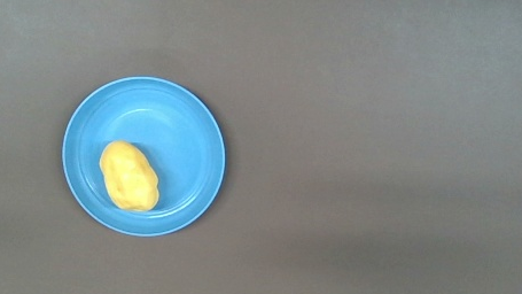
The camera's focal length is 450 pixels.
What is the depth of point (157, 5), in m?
0.533
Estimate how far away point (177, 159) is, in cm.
56.2
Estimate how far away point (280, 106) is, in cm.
55.4
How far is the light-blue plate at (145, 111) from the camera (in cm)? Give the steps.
True size ≈ 19.8 cm
Opposite edges: (70, 119), (216, 192)
Size in the image = √((216 - 70)² + (192 - 119)²) = 163 px
Depth = focal length × true size / size in the image = 450 × 19.8 / 163 = 54.7 cm
